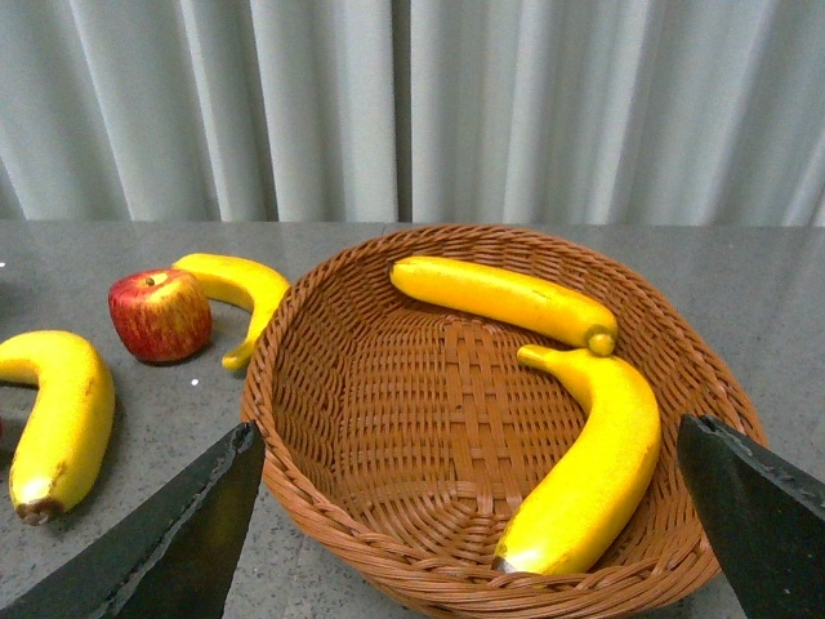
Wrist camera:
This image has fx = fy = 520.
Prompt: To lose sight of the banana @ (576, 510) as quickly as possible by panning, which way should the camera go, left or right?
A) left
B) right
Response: A

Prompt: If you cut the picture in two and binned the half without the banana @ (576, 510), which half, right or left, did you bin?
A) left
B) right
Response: A

